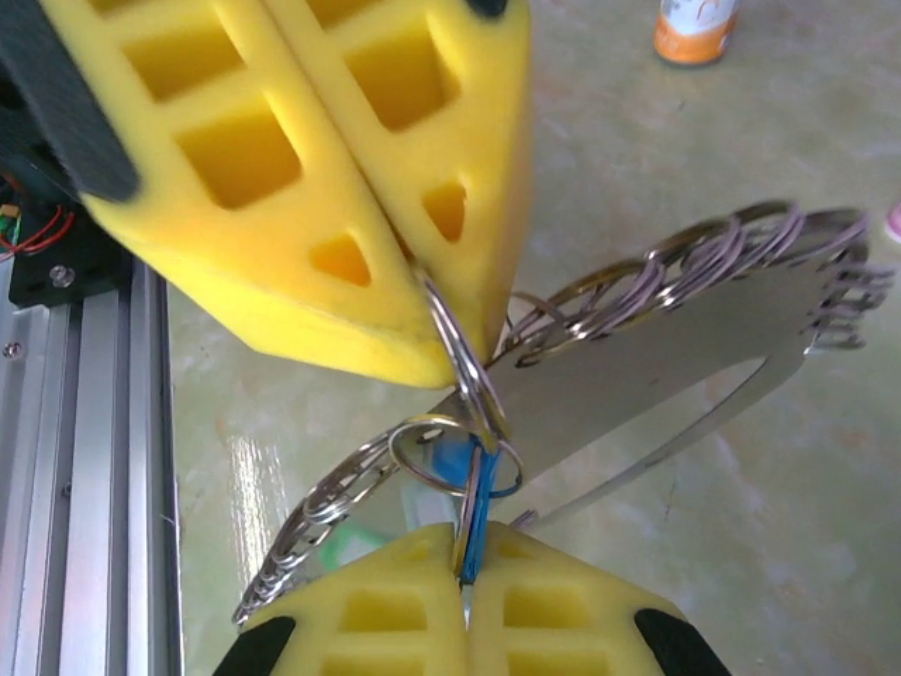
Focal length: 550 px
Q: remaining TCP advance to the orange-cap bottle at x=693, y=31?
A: 35.0 centimetres.
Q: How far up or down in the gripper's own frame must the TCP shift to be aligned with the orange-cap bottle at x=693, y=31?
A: 10.7 centimetres up.
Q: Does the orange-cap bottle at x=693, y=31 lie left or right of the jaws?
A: Right.
